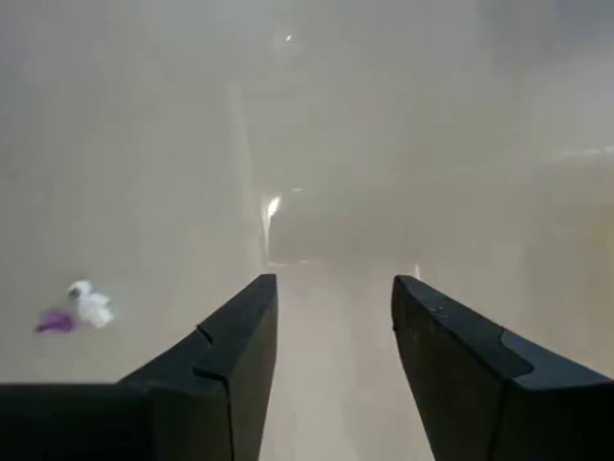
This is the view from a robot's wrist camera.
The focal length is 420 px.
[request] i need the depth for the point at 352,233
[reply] Around 269 mm.
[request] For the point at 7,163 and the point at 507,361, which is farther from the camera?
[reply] The point at 7,163.
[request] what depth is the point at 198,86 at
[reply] Around 270 mm.
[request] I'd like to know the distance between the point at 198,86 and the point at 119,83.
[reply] Around 54 mm.
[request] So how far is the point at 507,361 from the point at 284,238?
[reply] Around 213 mm.
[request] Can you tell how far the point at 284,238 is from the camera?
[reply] Around 273 mm.
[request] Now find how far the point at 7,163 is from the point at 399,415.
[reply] Around 317 mm.
